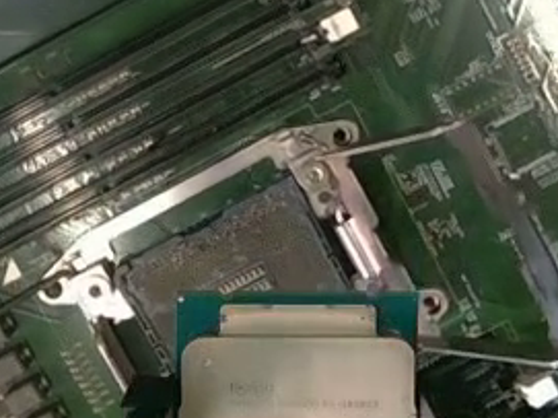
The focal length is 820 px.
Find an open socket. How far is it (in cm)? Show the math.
Position in the image: (219, 270)
Endpoints: (142, 321), (320, 229)
Size in the image = sqrt((320 - 142)^2 + (321 - 229)^2) = 200 px
True size ≈ 5.8 cm
Distance from the camera = focal length * true size / size in the image = 820 * 5.8 / 200 = 23.8 cm
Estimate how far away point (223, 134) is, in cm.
23.2
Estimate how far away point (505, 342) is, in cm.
23.8
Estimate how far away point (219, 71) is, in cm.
23.1
